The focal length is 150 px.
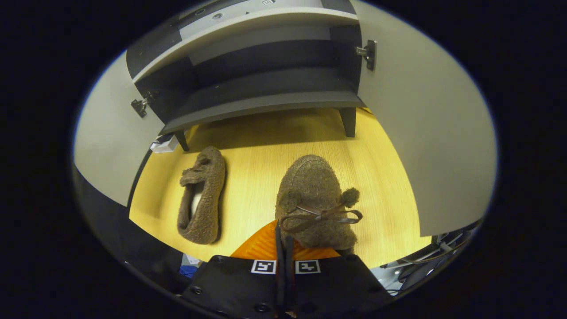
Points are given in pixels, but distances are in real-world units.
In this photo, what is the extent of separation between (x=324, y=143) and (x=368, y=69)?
0.204m

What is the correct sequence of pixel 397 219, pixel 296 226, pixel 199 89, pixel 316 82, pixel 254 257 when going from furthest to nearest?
pixel 199 89, pixel 316 82, pixel 397 219, pixel 296 226, pixel 254 257

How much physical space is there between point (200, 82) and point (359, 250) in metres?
0.661

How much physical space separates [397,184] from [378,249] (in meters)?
0.150

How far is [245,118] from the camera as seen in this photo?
39.9 cm

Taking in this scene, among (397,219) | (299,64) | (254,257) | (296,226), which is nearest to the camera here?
(254,257)

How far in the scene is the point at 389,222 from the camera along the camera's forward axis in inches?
7.18

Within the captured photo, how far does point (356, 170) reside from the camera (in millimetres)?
253

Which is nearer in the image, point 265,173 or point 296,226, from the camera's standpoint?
point 296,226

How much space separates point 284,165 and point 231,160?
126 mm

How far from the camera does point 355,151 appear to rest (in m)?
0.279

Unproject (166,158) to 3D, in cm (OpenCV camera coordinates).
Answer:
(-40.4, -1.6, 35.9)

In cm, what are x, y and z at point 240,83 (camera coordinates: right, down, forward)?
(-11.6, -24.0, 30.8)

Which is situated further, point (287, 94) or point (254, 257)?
point (287, 94)

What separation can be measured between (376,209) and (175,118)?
509 mm

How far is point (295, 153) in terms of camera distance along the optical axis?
0.297 m

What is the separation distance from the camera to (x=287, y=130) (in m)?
0.344

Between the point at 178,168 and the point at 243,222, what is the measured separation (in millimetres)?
272

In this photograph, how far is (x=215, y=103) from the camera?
26.1 centimetres

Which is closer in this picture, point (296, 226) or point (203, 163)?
point (296, 226)

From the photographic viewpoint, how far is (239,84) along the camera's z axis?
0.306 meters

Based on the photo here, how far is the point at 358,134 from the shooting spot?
11.99 inches

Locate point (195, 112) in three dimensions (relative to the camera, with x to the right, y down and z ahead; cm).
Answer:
(-20.3, -13.1, 25.8)
